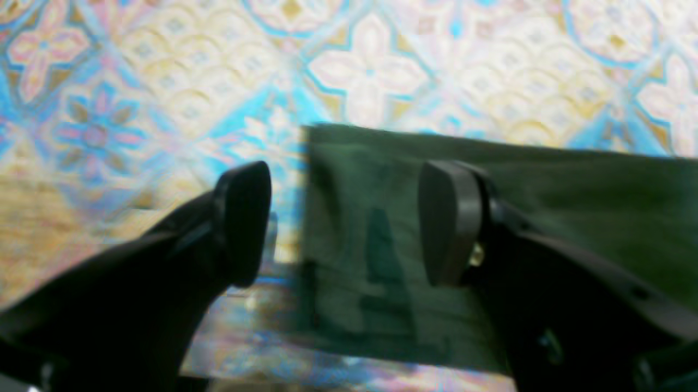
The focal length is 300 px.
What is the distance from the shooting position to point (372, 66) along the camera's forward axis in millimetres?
217

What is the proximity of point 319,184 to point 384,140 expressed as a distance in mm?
56

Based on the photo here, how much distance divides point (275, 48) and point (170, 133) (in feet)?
0.314

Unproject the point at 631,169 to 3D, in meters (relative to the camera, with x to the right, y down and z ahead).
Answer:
(0.195, -0.021, 0.206)

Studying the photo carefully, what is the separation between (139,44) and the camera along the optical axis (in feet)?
0.704

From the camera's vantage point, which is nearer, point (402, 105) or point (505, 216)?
point (505, 216)

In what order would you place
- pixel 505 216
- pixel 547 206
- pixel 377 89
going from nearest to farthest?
pixel 505 216 < pixel 547 206 < pixel 377 89

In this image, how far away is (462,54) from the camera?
0.721 feet

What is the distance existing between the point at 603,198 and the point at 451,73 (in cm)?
13.1

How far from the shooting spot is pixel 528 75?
0.219 metres

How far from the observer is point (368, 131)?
8.34 inches

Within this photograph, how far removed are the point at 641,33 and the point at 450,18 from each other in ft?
0.491

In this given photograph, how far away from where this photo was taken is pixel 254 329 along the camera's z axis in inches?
7.68

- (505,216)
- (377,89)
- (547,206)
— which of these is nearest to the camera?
(505,216)

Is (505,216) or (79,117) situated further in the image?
(79,117)

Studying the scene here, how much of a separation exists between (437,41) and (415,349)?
0.718ft

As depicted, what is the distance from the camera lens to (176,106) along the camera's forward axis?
20.9cm

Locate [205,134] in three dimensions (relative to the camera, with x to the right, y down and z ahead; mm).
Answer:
(-105, -46, 208)

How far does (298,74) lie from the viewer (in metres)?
0.215

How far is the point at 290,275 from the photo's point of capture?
0.200m

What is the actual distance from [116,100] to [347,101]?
165 mm

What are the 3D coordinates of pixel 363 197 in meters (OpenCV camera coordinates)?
(0.006, -0.001, 0.204)
